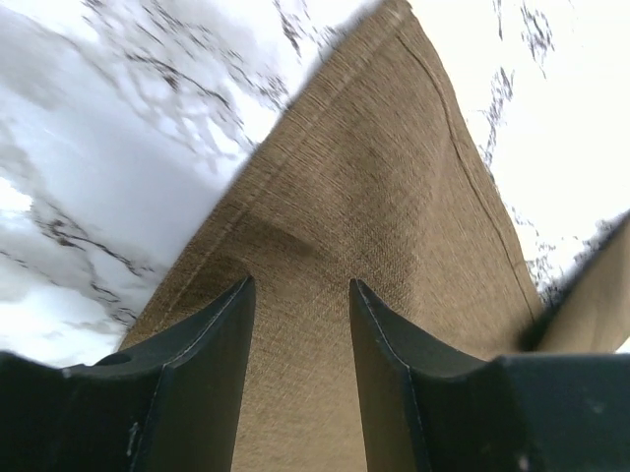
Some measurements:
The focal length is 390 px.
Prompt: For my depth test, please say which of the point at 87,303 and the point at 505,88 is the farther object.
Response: The point at 505,88 sits farther back.

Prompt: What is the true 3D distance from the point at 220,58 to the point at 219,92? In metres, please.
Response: Straight line: 0.010 m.

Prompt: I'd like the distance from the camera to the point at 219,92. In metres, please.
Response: 0.120 m or so.

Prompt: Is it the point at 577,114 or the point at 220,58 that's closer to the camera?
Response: The point at 220,58 is the nearer one.

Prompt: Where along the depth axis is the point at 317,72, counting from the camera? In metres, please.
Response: Estimated at 0.131 m.

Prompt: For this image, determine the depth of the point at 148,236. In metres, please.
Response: The point at 148,236 sits about 0.128 m away.

